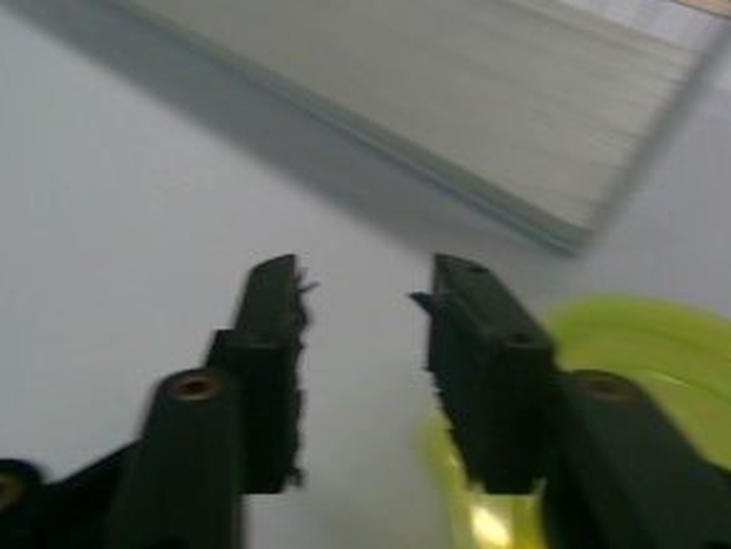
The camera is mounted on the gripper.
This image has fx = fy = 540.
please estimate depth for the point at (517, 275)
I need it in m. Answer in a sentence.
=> Judging by eye, the point at (517, 275) is 0.230 meters from the camera.
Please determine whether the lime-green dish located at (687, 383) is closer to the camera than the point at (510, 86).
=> Yes.
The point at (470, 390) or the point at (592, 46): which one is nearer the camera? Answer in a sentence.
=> The point at (470, 390) and the point at (592, 46) differ in depth, and the closer of them is the point at (470, 390).
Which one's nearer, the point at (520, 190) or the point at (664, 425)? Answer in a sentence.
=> Comparing how far the point at (520, 190) and the point at (664, 425) are from the camera, the nearer is the point at (664, 425).
